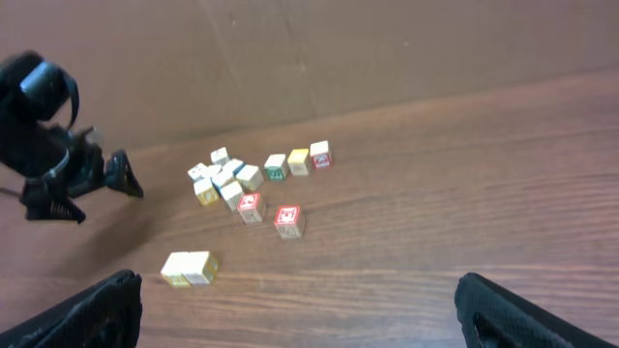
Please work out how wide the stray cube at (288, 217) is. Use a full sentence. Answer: The estimated width of the stray cube at (288, 217) is 3.9cm.
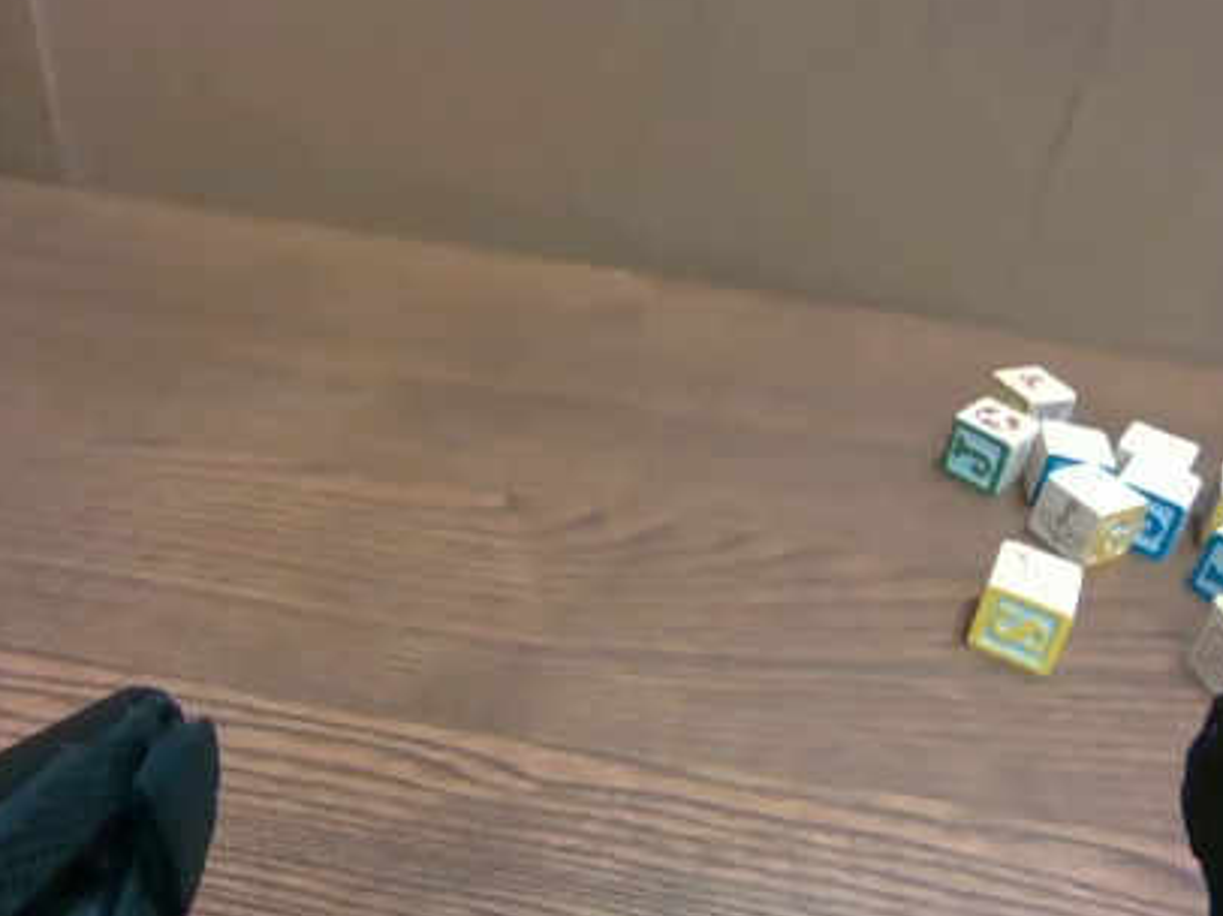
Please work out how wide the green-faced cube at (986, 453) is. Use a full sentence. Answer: The estimated width of the green-faced cube at (986, 453) is 3.5cm.
